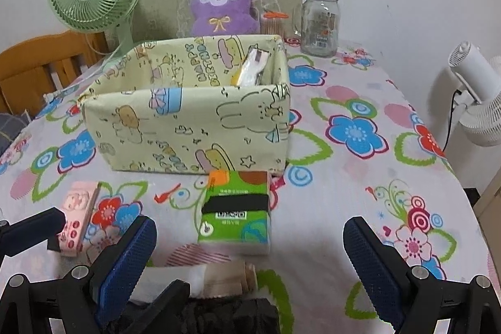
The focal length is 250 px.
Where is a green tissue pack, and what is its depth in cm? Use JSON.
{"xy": [236, 203], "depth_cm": 19.5}
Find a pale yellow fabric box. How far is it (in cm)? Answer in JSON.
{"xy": [163, 110], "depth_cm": 19.1}
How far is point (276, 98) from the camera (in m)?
0.184
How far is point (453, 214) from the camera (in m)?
0.190
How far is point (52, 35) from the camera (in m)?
0.561
